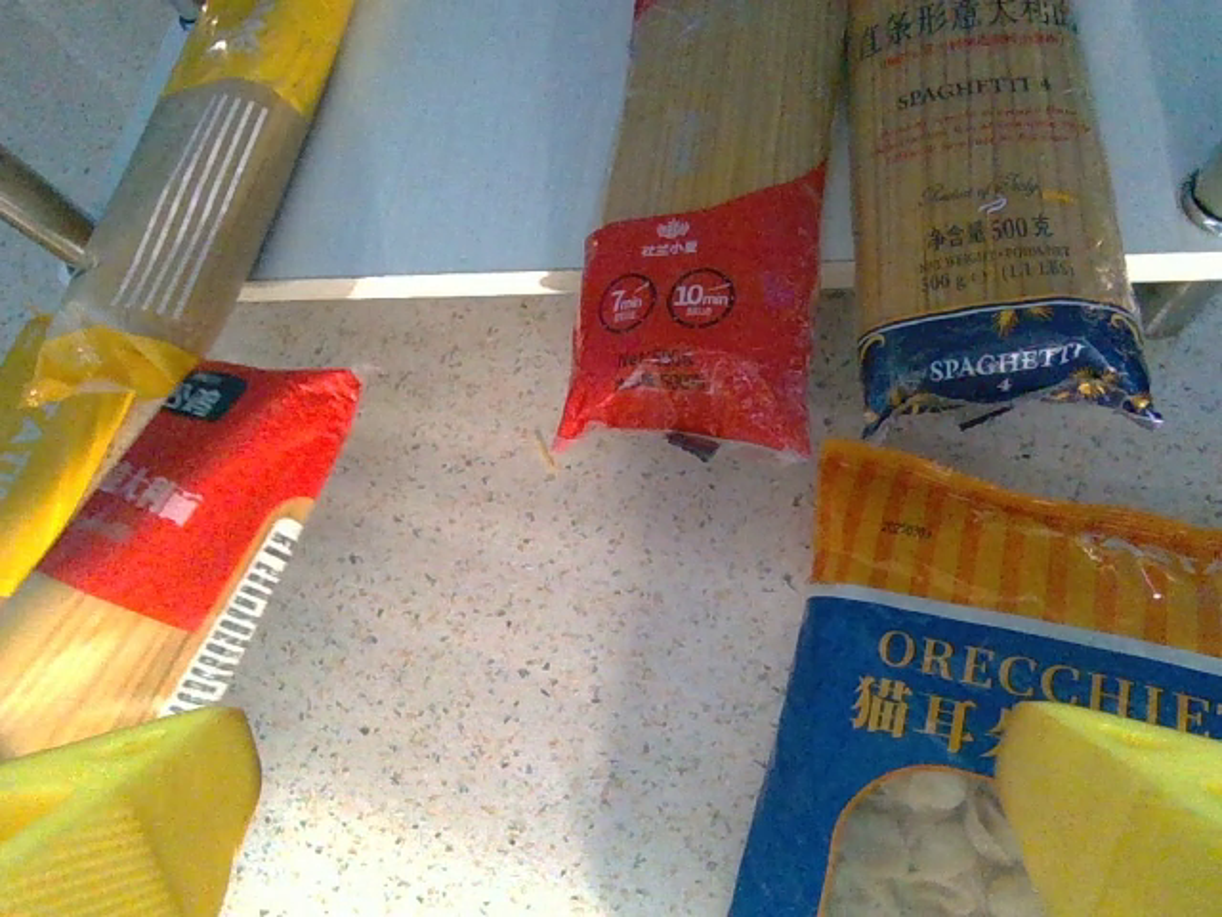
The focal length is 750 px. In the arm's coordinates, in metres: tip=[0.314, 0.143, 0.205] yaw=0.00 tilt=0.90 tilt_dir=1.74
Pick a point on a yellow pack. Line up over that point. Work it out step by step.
Yellow pack: at (909, 526)
Where the gripper would land: (739, 779)
Error right in the picture ≈ 0.065 m
Error up in the picture ≈ 0.076 m
Picture right, in the arm's axes = (cos(yaw), sin(yaw)) = (cos(0.00), sin(0.00)) = (1.000, 0.000)
Picture up, in the arm's axes = (-sin(yaw), cos(yaw)) = (0.000, 1.000)
Move = error right × picture right + error up × picture up = 0.065 × (1.000, 0.000) + 0.076 × (0.000, 1.000) = (0.065, 0.076) m
Target = tip + move = (0.314, 0.143) + (0.065, 0.076) = (0.379, 0.219) m
Distance to move = √(0.065² + 0.076²) = 0.100 m
Lined up to begin with (within 0.02 m)? 0.100 ≥ 0.02, so no
